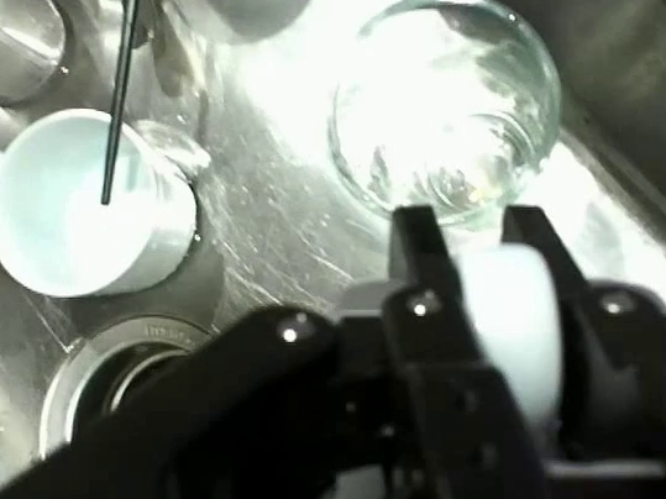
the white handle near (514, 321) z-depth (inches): 5.3
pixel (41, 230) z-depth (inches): 17.2
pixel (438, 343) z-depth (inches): 4.8
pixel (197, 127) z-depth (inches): 19.0
